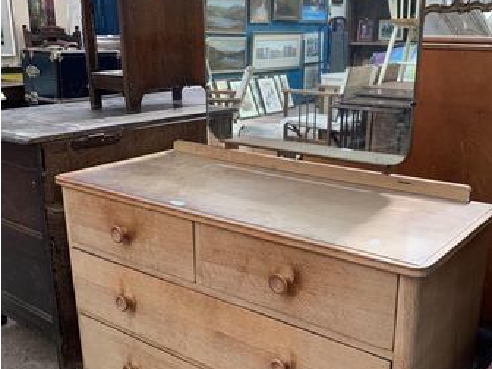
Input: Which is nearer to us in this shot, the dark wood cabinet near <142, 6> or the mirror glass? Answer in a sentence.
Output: The mirror glass is closer.
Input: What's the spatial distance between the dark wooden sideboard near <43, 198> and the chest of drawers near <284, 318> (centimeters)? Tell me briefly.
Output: Straight line: 84 centimetres.
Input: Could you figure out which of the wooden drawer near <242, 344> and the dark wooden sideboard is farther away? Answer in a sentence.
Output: I'd go with the dark wooden sideboard.
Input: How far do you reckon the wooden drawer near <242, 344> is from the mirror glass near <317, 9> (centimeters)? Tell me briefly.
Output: 86 centimetres or so.
